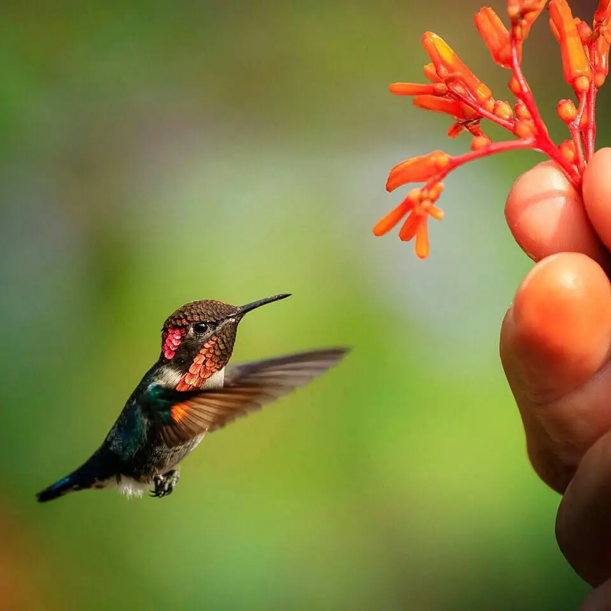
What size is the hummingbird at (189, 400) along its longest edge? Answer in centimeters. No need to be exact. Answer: 5 cm
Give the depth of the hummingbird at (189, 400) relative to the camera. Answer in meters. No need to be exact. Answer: 0.18 m
